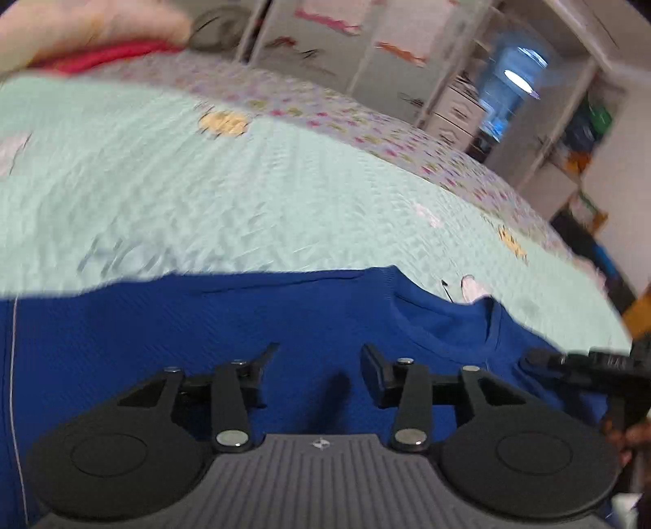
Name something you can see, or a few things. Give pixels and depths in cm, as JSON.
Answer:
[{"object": "pale green quilt", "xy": [203, 183], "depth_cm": 27.0}, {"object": "blue shirt", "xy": [203, 337], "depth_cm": 15.6}]

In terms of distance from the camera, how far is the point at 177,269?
0.607 ft

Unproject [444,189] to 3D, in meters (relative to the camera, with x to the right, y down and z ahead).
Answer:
(0.266, -0.183, 0.588)

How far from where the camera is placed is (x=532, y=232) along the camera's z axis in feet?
2.189

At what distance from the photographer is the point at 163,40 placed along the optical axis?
2.449 feet

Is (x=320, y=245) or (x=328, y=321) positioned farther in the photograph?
(x=320, y=245)

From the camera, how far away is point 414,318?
0.741 ft

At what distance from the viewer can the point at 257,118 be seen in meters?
0.476

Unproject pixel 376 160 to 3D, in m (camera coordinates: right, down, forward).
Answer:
(0.104, -0.212, 0.521)

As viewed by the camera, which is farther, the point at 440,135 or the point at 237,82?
the point at 440,135

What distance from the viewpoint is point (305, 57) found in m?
1.600

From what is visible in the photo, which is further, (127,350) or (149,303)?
(149,303)

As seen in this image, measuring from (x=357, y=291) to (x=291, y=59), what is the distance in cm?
200.0

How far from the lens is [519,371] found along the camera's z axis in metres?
0.223

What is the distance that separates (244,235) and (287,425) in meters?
0.152

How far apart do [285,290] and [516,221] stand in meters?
0.722

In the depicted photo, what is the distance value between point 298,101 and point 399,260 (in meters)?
0.642

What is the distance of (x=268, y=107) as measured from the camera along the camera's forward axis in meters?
0.591
